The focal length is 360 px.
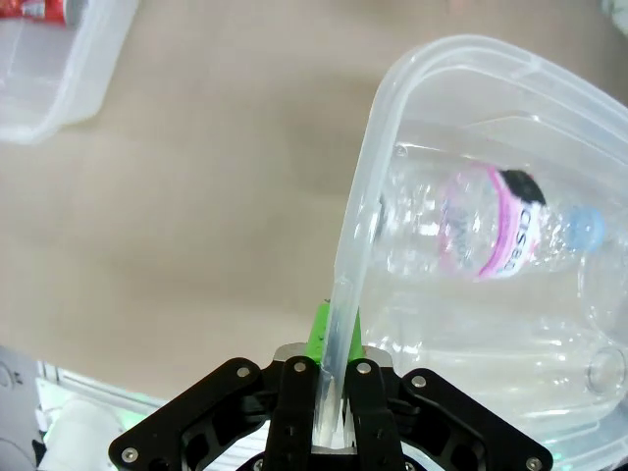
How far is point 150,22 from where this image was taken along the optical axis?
0.826 feet

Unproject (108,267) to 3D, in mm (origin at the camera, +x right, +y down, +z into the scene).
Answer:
(-200, 26, 306)

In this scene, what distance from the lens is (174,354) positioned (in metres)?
0.338

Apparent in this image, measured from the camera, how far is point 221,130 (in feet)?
0.942

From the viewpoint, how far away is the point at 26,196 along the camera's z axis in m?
0.277

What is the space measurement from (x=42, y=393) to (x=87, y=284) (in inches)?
16.28

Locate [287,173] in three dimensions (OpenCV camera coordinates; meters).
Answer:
(-0.023, -0.058, 0.303)

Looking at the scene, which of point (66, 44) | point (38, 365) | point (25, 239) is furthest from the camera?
point (38, 365)

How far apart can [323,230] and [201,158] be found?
125mm

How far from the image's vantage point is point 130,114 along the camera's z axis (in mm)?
273

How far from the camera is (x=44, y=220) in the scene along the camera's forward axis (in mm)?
286

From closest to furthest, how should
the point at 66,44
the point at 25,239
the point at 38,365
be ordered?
1. the point at 66,44
2. the point at 25,239
3. the point at 38,365

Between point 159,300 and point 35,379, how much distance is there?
450 millimetres

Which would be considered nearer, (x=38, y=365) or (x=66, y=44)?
(x=66, y=44)

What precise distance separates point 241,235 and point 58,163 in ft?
0.648

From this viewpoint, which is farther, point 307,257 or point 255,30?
point 307,257

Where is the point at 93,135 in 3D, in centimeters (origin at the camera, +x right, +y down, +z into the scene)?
(-20.2, -9.6, 27.3)

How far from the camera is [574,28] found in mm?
286

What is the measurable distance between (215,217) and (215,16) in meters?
0.181

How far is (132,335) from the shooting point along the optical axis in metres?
0.328

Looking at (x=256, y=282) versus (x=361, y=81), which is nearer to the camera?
(x=361, y=81)

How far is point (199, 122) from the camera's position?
28.3 cm

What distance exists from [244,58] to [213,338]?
264mm
